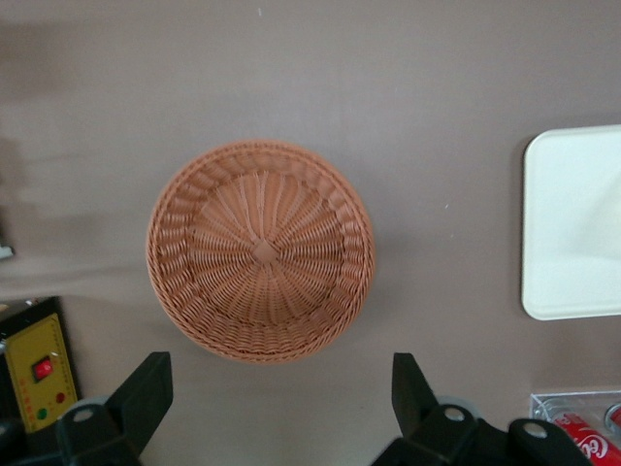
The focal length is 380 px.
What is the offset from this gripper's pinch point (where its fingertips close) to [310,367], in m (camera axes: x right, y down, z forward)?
(0.007, 0.142, 0.402)

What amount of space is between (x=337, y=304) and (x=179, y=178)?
262 millimetres

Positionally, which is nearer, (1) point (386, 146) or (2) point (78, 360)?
(1) point (386, 146)

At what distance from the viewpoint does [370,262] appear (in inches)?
18.90

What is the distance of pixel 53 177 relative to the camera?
520mm

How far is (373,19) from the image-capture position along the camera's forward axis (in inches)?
19.00

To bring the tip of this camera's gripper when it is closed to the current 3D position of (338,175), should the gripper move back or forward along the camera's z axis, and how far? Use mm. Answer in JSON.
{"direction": "forward", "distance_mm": 298}

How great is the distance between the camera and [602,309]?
0.543 m

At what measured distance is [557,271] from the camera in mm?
534

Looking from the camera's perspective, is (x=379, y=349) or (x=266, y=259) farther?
(x=379, y=349)

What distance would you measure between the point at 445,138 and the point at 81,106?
0.494 meters

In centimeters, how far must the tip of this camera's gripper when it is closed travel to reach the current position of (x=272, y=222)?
36.1

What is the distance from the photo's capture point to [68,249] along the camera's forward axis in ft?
1.763

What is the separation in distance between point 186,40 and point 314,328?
418mm

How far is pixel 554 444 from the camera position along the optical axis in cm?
9.0

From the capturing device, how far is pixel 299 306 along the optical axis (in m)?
0.533

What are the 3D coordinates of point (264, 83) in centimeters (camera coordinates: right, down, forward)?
(-6.5, -20.4, 49.7)

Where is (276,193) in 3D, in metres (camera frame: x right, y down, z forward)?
(-0.050, -0.060, 0.508)

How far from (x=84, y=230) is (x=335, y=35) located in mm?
437

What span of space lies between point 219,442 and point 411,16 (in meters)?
0.674

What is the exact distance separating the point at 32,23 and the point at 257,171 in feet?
1.134

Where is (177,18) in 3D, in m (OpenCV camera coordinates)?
(-0.176, -0.284, 0.484)

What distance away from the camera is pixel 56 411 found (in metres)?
0.520

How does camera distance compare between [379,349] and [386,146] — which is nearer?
[386,146]

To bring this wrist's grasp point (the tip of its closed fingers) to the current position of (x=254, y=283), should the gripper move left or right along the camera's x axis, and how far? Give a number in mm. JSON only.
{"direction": "left", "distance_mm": 70}
